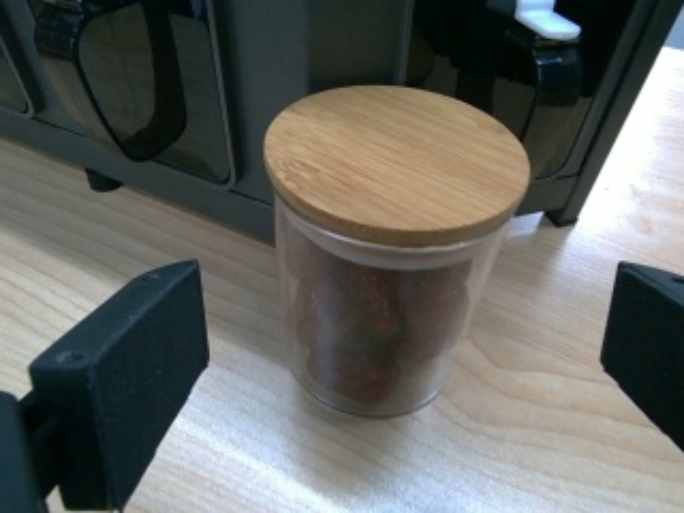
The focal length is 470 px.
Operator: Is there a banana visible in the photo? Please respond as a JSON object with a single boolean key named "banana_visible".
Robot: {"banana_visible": false}
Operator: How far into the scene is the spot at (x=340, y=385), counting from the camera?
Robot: Approximately 11.9 cm.
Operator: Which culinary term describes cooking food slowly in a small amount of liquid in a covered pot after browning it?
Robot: Braising
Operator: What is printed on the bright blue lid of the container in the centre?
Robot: The lid is not bright blue; it is light brown with a wood grain and has no visible print.
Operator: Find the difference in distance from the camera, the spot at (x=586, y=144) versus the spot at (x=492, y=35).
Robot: Approximately 4.0 cm.
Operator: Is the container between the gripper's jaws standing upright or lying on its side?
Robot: The container is standing upright.
